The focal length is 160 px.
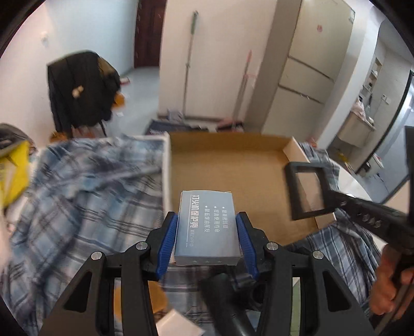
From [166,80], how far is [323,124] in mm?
1665

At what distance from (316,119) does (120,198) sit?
157.5 centimetres

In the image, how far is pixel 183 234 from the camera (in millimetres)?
101

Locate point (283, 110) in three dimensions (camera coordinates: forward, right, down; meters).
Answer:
(1.104, 0.624, -0.524)

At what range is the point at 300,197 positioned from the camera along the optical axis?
156 mm

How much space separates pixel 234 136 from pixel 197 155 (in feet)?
0.226

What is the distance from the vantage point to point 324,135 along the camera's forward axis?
1355mm

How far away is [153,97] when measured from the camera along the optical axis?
6.651 ft

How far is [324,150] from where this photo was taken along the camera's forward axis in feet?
1.119

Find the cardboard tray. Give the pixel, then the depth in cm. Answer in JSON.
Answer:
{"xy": [233, 165], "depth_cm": 26.5}

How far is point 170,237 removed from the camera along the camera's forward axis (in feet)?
0.278

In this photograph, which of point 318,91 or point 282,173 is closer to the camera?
point 282,173

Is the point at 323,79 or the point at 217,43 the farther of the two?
the point at 217,43

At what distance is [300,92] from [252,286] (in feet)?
4.320

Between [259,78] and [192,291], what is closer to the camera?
[192,291]

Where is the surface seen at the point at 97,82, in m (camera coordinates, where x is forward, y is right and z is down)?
(0.827, -0.820, -0.696)

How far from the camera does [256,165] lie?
0.274 meters

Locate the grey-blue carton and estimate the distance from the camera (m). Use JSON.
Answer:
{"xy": [205, 227], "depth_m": 0.106}

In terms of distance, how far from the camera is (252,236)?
0.259ft
